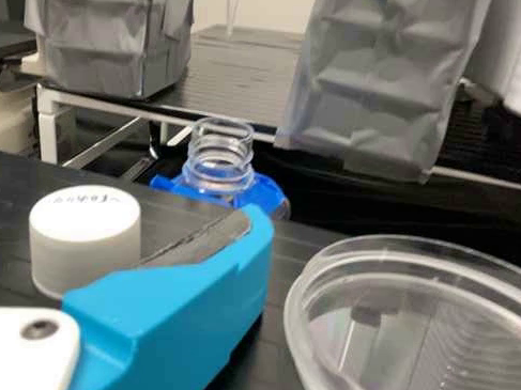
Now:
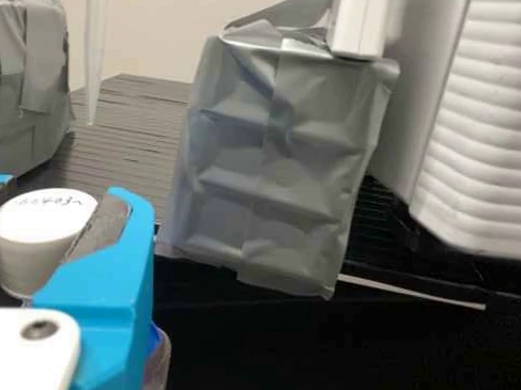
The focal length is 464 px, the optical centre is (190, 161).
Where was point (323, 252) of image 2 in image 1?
[423, 139]
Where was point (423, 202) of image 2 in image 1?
[517, 92]
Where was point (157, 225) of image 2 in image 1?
[275, 126]
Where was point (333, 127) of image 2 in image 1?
[439, 26]
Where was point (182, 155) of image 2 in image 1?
[303, 58]
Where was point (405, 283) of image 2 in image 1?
[497, 174]
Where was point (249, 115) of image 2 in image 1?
[365, 20]
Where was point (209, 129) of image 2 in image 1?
[328, 34]
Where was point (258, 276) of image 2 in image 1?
[363, 162]
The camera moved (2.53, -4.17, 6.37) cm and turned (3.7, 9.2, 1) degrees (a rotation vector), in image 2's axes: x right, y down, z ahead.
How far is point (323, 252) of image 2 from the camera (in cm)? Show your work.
In image 1: (423, 139)
Lens distortion: small
Without the rotation = (423, 139) rotated by (-3.7, -9.2, -1) degrees = (336, 166)
Shift in y = 166 - 252 = -86 px
Pixels from centre = 166 - 161 = 5 px
Depth = (focal length × move down - pixels from centre × move ahead) / shift = (464 × (-4.17) - 5 × 6.37) / (-86) = (-1934.88 - 31.85) / (-86) = -1966.73 / (-86) = 22.9 cm
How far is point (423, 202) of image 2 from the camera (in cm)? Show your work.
In image 1: (517, 92)
Lens distortion: too large to triangulate
Depth ≈ 21.5 cm
